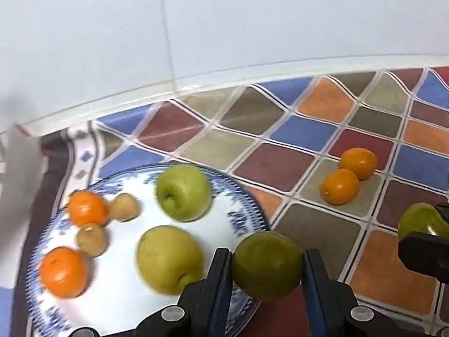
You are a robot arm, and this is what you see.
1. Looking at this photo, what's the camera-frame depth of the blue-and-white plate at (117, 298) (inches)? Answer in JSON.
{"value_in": 7.8}
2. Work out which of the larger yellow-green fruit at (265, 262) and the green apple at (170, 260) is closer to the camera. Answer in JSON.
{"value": "larger yellow-green fruit"}
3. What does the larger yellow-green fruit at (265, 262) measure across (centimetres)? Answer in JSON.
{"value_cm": 2.7}
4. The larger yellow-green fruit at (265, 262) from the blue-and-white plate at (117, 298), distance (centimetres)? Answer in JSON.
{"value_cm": 15.7}
